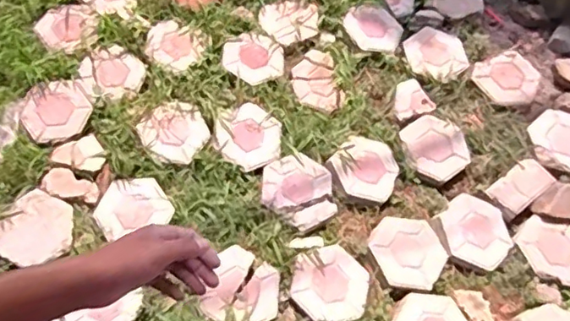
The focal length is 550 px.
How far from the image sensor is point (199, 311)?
146.1 centimetres

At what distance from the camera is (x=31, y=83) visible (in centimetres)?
155.1

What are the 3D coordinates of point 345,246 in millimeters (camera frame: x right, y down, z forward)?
(166, 241, 1625)

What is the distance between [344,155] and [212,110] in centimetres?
42.0

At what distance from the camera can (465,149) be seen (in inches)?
70.18

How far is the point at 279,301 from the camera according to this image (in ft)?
5.024

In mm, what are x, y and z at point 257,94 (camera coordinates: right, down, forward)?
(-87, -207, 1709)

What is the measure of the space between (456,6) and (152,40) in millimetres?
1080

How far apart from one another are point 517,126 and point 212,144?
968mm

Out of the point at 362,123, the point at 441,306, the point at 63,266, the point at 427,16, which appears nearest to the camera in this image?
the point at 63,266

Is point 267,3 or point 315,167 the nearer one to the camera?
point 315,167

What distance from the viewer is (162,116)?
1610mm

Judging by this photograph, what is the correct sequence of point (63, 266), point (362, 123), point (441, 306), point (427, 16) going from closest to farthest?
point (63, 266) < point (441, 306) < point (362, 123) < point (427, 16)

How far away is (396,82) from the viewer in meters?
1.865

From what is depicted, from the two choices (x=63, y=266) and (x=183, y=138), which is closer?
(x=63, y=266)

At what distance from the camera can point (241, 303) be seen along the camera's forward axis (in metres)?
1.488

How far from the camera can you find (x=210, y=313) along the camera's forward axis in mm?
1463

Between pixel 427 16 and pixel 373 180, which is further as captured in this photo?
pixel 427 16

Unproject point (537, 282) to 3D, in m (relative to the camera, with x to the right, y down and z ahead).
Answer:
(0.695, 0.336, 1.678)

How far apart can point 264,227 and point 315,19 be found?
0.759 metres

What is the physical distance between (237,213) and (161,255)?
106.2cm

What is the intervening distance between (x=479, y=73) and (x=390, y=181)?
19.95 inches

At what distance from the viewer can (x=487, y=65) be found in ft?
6.255
